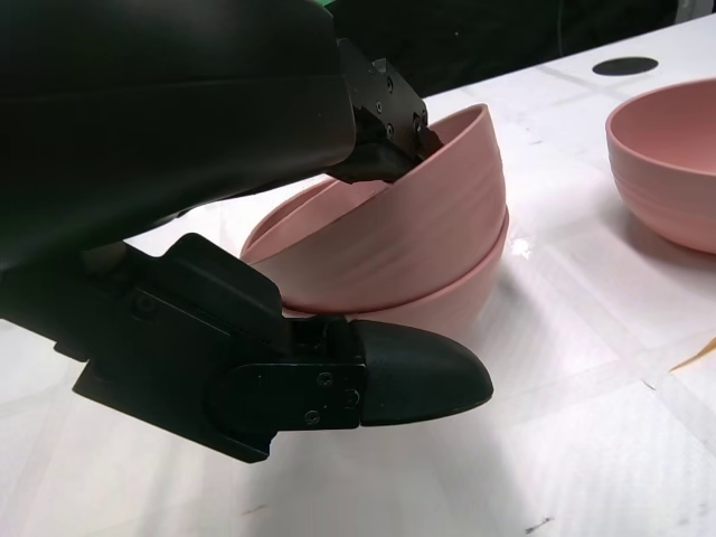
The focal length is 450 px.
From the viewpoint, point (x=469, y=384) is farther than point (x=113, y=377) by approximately 3.0cm.
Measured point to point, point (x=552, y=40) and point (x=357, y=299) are 83.8cm apart.
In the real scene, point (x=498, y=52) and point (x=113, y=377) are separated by 85.1cm, point to point.
